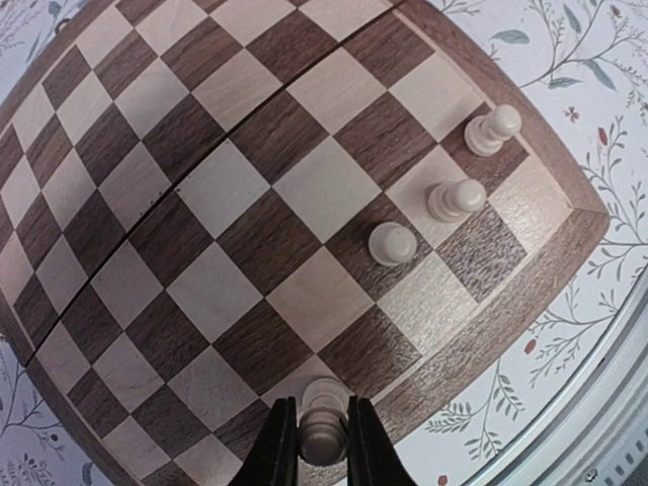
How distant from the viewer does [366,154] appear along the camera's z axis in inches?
5.10

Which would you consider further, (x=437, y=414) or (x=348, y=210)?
(x=437, y=414)

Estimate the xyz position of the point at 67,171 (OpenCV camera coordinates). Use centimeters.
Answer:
(-12.5, -3.3, 13.6)

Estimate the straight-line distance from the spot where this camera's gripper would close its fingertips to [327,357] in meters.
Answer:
0.036

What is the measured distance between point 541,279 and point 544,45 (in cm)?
13.9

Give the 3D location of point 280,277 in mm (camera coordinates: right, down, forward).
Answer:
(-15, 15, 130)

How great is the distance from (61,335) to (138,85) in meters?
0.128

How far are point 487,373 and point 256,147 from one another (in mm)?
151

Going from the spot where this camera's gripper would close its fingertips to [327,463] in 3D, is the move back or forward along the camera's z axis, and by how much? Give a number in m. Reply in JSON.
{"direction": "back", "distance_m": 0.017}

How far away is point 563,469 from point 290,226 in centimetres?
22.0

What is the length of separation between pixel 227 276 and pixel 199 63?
0.310 ft

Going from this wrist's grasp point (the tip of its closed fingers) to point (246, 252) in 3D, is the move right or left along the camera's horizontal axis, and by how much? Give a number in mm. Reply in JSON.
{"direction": "left", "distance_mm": 29}

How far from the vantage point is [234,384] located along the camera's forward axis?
13.0 centimetres

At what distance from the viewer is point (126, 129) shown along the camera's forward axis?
0.442ft

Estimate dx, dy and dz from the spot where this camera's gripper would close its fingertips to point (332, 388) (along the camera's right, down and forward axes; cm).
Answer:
(0.4, 0.5, 2.9)

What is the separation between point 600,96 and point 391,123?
5.85 inches

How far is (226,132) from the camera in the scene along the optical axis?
13.2cm

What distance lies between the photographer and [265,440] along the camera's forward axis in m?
0.069

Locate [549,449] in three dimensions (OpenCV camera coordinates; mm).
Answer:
(134, 124, 146)

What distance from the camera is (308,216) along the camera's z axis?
0.130 meters

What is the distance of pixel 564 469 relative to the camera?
144 mm

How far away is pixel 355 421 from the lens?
7.7cm

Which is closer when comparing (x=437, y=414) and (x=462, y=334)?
(x=462, y=334)

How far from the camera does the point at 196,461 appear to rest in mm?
131
